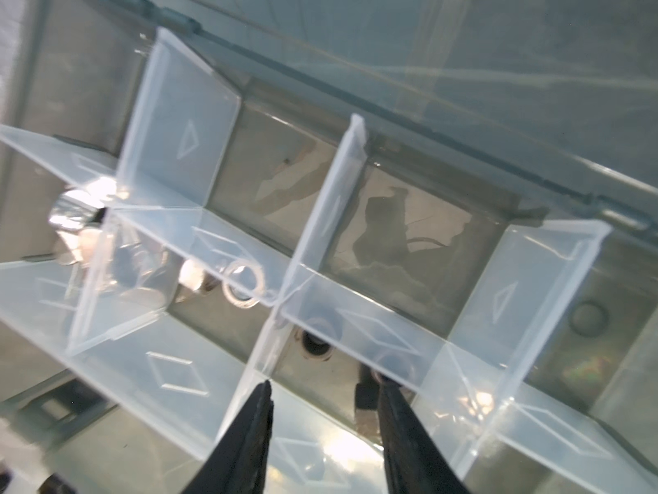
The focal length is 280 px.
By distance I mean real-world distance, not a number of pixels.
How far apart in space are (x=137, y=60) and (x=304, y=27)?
0.099m

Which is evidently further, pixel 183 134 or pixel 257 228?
pixel 257 228

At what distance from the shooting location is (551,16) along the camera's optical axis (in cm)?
11.8

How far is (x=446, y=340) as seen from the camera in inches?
5.41

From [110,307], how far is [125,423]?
84 mm

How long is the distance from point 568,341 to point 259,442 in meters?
0.139

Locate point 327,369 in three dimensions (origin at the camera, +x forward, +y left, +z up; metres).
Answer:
(0.152, 0.001, -0.062)

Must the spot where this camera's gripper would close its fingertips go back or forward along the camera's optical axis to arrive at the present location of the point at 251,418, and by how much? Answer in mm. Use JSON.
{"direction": "back", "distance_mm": 19}

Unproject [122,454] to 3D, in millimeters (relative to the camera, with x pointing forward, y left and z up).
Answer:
(149, 110, -104)

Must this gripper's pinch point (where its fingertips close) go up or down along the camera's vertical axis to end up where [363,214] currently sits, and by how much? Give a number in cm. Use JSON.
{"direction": "up", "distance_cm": 6.4}

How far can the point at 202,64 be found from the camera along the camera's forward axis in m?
0.111

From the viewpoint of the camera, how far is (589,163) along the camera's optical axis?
121mm

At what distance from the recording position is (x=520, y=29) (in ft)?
0.397

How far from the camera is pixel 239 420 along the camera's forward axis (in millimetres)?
76

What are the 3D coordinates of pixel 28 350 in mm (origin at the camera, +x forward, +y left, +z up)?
(170, 187, -60)

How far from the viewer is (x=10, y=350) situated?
0.162 m

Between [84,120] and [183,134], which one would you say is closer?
[183,134]

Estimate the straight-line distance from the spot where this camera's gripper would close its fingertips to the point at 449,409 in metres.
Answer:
0.040

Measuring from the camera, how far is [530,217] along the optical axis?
11.0cm

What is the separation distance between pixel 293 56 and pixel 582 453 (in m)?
0.192

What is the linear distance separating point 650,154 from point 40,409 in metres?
0.311

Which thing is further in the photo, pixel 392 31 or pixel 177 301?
pixel 177 301

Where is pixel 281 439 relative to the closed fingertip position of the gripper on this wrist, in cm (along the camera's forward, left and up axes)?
(3.0, 1.9, -3.2)

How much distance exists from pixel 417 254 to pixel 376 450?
9.8 centimetres

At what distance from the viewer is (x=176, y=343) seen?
14.8 centimetres
